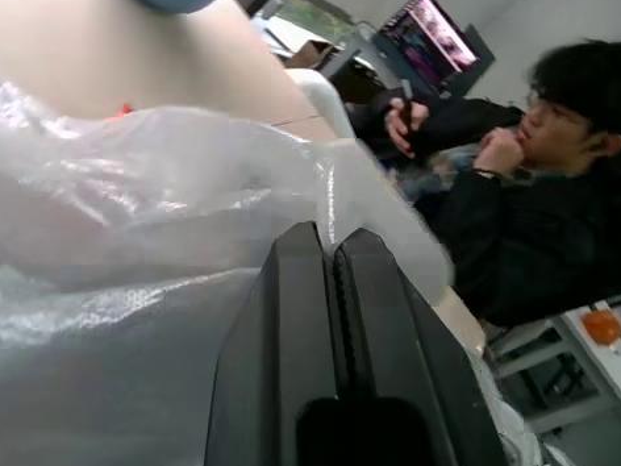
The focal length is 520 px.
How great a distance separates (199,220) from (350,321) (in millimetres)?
49

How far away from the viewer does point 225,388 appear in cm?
6.5

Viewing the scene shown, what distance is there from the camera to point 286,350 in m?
0.07

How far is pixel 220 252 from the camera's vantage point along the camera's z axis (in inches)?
4.19

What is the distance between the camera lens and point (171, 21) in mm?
534

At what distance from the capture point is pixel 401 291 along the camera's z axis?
0.07 m

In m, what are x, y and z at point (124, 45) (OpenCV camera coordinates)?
(-0.165, -0.167, 0.442)

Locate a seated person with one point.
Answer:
[559, 190]

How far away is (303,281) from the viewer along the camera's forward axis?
7.6cm

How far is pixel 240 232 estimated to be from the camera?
0.351ft

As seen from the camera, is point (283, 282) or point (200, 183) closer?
point (283, 282)

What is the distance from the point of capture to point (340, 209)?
103 millimetres

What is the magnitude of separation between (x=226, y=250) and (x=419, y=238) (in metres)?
0.04

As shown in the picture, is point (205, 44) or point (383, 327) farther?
point (205, 44)

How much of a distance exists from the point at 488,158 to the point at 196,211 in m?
0.99

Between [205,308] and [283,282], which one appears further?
[205,308]

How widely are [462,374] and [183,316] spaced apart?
56 mm

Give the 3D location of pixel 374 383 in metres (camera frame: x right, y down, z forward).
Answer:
(0.007, 0.018, 0.063)
